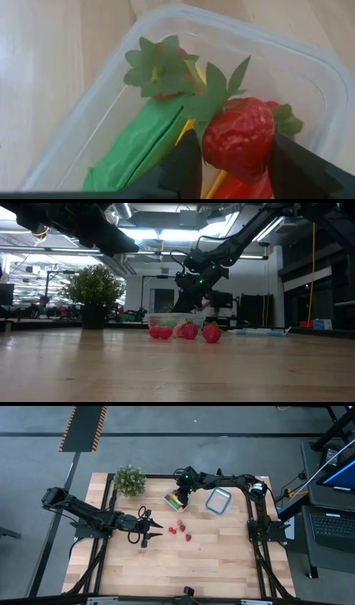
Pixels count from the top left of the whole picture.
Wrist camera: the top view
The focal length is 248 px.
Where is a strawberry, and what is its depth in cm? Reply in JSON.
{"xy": [239, 147], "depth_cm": 8.7}
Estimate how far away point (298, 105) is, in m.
0.166
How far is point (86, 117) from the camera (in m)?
0.190
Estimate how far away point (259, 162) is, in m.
0.091
